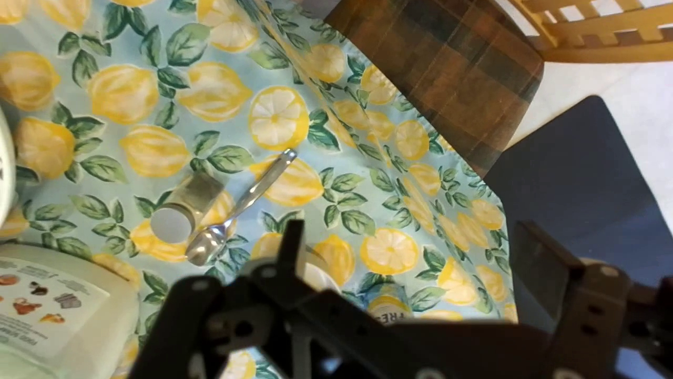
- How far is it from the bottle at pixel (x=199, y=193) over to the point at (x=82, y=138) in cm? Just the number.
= 16.9
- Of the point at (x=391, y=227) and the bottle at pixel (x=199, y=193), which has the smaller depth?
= bottle at pixel (x=199, y=193)
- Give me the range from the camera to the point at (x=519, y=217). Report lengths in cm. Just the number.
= 131.6
